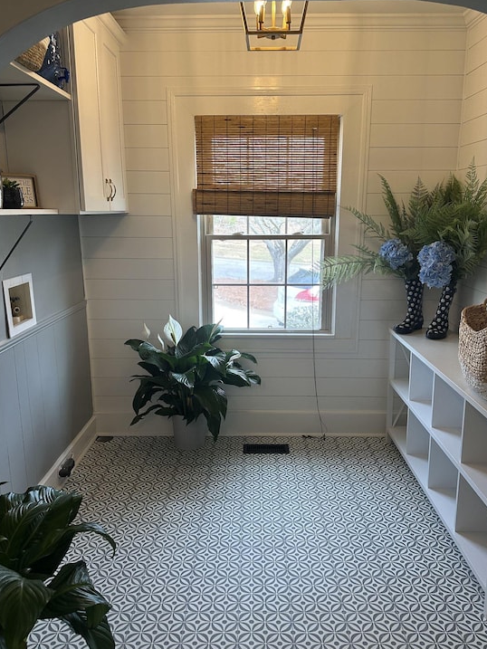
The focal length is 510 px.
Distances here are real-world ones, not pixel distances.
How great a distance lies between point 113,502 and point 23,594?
5.64 ft

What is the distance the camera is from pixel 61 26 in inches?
46.9

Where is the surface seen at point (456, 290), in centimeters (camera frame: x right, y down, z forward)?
(137, -22, 326)

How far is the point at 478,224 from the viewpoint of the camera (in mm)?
2655

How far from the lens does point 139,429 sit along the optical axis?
3.63m

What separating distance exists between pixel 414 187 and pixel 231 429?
6.63 ft

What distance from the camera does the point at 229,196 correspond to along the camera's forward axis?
329 centimetres

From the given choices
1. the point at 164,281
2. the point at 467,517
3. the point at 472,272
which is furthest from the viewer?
the point at 164,281

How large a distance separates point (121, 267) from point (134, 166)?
2.14ft

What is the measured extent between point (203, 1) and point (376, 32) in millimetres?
2342

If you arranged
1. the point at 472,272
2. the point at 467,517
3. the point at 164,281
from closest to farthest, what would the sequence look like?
the point at 467,517 < the point at 472,272 < the point at 164,281

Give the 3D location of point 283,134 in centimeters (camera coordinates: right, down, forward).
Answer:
(25, -119, 322)

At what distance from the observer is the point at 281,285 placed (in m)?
3.50

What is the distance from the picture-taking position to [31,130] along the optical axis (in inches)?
97.3

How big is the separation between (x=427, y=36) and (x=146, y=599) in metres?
3.37

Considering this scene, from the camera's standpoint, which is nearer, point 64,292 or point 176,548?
point 176,548

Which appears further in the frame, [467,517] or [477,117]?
[477,117]

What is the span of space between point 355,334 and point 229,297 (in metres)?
0.90

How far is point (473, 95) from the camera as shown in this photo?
298 centimetres

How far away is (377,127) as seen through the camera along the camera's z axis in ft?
10.5

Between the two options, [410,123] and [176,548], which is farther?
[410,123]

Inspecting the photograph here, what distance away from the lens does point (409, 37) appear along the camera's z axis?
308 centimetres

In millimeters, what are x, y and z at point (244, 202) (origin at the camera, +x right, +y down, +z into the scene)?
(9, -780, 3289)
